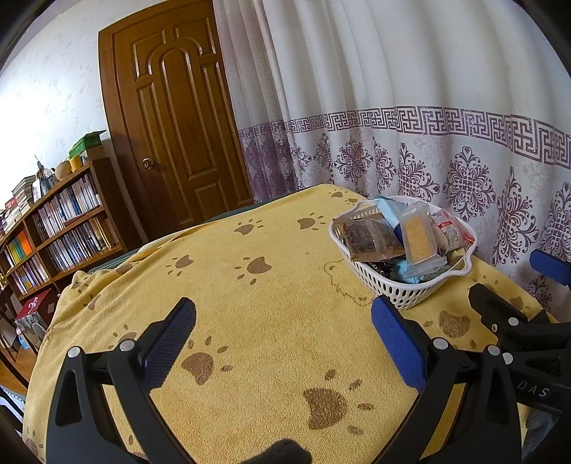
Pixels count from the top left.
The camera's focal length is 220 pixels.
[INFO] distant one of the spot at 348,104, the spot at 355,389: the spot at 348,104
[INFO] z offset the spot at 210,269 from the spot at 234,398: 19.6 centimeters
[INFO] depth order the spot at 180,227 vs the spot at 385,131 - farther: the spot at 180,227
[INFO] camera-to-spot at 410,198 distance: 29.1 centimeters
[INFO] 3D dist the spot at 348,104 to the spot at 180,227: 124.1 centimeters
